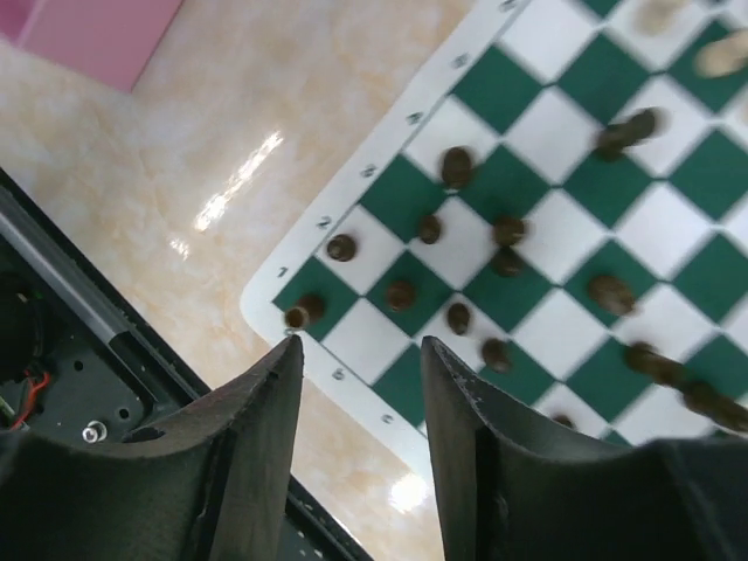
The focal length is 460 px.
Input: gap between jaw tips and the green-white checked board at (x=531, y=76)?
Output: About 0.174 m
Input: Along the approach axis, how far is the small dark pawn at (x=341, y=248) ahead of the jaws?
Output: About 0.088 m
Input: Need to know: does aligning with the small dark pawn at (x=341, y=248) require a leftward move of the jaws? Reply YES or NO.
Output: YES
